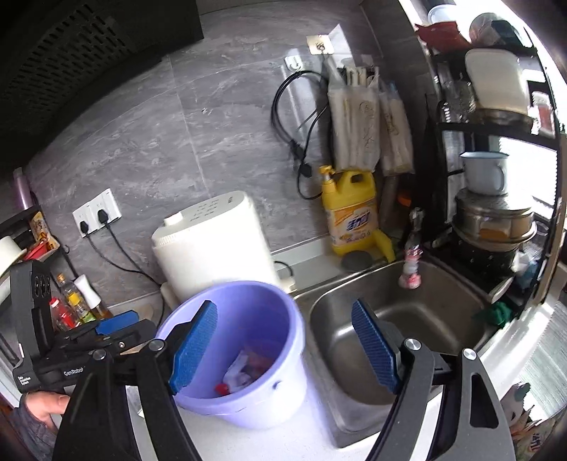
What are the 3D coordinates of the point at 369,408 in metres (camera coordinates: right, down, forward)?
(0.121, 0.235, 0.225)

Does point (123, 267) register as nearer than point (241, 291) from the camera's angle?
No

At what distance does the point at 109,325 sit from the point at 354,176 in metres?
0.572

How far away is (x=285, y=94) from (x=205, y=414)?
61.0 centimetres

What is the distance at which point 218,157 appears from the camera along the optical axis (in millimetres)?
481

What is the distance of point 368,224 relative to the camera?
545 millimetres

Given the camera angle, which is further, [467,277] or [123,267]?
[123,267]

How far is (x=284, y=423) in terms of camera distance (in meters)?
0.239

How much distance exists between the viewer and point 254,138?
482 millimetres

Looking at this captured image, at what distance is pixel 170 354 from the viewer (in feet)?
0.213

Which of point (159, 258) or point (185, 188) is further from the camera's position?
point (185, 188)

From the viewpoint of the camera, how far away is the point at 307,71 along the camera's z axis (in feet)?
1.377

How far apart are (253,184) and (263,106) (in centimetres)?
20.2

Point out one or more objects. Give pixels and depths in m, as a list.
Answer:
- sink (408, 319): 0.499 m

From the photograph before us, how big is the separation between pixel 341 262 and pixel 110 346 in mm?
531

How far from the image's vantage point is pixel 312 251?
2.034 feet

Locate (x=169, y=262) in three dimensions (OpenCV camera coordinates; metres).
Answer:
(-0.188, 0.033, 0.324)

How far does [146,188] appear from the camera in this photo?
465 millimetres
